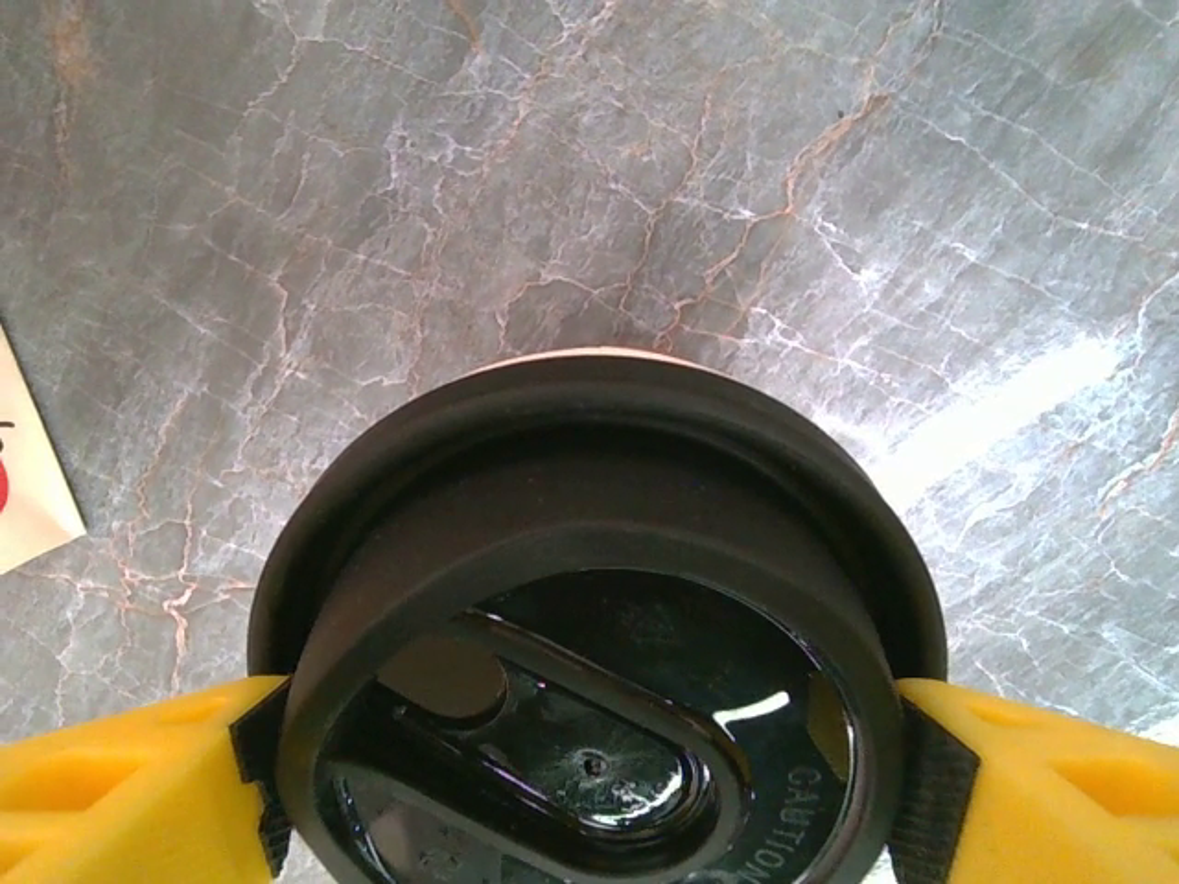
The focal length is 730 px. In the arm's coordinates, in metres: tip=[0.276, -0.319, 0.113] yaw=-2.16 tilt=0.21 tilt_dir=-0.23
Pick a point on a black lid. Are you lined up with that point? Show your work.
Black lid: at (590, 535)
Going straight down, the gripper lands at: (589, 711)
Error right in the picture: about 0.002 m
Error up in the picture: about 0.031 m
Picture right, in the arm's axes = (cos(yaw), sin(yaw)) = (cos(-2.16), sin(-2.16)) = (-0.556, -0.831)
Picture up, in the arm's axes = (-sin(yaw), cos(yaw)) = (0.831, -0.556)
Move = error right * picture right + error up * picture up = 0.002 * (-0.556, -0.831) + 0.031 * (0.831, -0.556) = (0.025, -0.019) m
Target = tip + move = (0.276, -0.319) + (0.025, -0.019) = (0.301, -0.338) m
Distance to move = sqrt(0.025^2 + (-0.019)^2) = 0.031 m
Lined up (within 0.02 m)? 0.031 >= 0.02, so no
